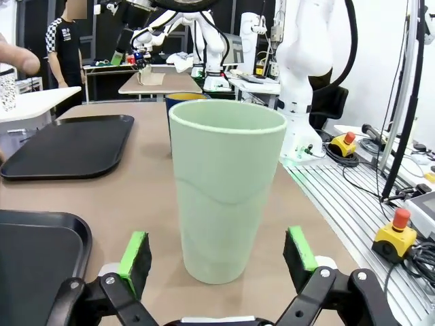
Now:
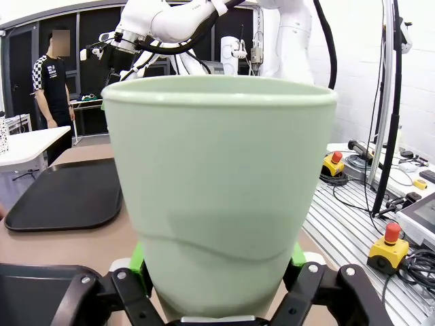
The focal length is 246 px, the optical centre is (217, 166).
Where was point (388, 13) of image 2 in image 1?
[413, 1]
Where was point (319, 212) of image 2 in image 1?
[327, 190]
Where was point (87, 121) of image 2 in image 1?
[99, 86]
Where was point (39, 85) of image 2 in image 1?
[52, 48]
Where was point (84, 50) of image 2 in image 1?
[98, 5]
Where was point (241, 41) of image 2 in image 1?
[262, 17]
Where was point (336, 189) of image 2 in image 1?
[345, 170]
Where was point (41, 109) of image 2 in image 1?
[53, 71]
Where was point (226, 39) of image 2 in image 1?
[247, 15]
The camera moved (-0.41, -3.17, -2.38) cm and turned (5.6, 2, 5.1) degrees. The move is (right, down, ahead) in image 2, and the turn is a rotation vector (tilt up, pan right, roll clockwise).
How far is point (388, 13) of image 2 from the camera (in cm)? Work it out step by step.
Same point in image 1: (413, 1)
Lens distortion: too large to triangulate
Depth ≈ 54.7 cm
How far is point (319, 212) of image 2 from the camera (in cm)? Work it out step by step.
Same point in image 1: (327, 190)
Lens distortion: too large to triangulate
Depth ≈ 69.5 cm
